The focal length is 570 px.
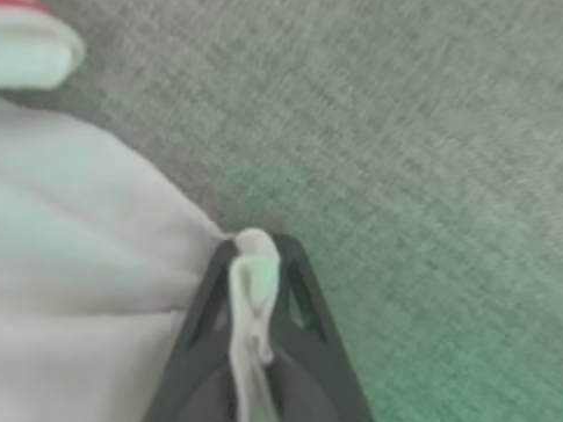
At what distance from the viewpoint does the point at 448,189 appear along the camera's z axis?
0.102 metres

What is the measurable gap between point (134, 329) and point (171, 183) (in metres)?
0.023

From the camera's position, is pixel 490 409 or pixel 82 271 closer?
pixel 82 271

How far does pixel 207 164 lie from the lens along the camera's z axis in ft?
0.306

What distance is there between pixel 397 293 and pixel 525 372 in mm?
27

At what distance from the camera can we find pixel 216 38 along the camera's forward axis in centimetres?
9.3

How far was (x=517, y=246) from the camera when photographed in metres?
0.105

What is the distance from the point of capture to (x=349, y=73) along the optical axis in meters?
0.098

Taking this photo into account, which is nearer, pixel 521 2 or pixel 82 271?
pixel 82 271

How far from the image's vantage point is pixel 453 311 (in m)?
0.102

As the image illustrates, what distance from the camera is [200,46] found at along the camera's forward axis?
0.092m

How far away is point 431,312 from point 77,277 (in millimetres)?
59

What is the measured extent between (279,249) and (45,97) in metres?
0.044

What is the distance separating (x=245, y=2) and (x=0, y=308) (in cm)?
6.2

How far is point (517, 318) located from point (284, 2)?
2.69 inches

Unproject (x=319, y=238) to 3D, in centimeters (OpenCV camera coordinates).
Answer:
(0.6, 0.4, 9.7)

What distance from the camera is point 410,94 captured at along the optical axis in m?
0.100

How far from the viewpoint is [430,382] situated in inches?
4.01

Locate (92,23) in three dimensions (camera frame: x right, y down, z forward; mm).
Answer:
(-31, -30, 89)

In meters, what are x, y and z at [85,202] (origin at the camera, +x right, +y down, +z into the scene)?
(-0.029, -0.001, 0.084)
